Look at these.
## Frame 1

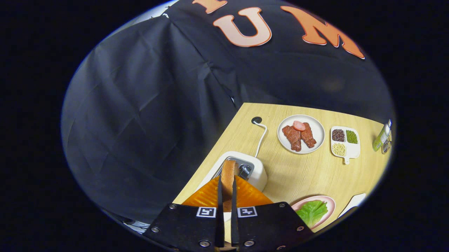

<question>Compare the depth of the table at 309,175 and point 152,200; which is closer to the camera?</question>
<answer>Of the table at 309,175 and point 152,200, nearest the camera position is the table at 309,175.</answer>
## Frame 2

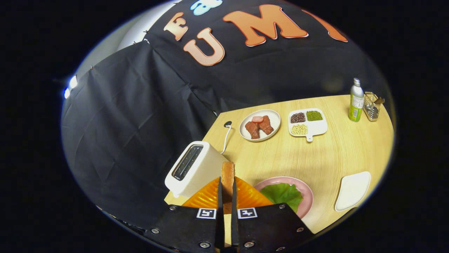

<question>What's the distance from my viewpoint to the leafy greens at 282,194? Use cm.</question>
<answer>From where the picture was taken, the leafy greens at 282,194 is about 24.3 centimeters away.</answer>
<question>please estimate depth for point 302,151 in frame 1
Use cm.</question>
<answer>From the lens, point 302,151 in frame 1 is about 35.0 centimeters away.</answer>
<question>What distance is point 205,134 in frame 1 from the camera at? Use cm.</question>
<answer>Along the camera's viewing axis, point 205,134 in frame 1 is 95.1 centimeters out.</answer>
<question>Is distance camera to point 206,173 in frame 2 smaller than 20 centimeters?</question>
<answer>nope</answer>
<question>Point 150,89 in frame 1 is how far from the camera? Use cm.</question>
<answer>The camera sees point 150,89 in frame 1 at a depth of 53.2 centimeters.</answer>
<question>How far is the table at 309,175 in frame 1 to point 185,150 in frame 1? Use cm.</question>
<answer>As the crow flies, the table at 309,175 in frame 1 to point 185,150 in frame 1 is 81.1 centimeters.</answer>
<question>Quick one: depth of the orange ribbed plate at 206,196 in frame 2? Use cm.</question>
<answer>Relative to the camera, the orange ribbed plate at 206,196 in frame 2 sits at a depth of 9.0 centimeters.</answer>
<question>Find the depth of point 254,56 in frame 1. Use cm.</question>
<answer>Point 254,56 in frame 1 lies at roughly 52.1 centimeters from the camera.</answer>
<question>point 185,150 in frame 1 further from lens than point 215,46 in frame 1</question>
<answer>yep</answer>
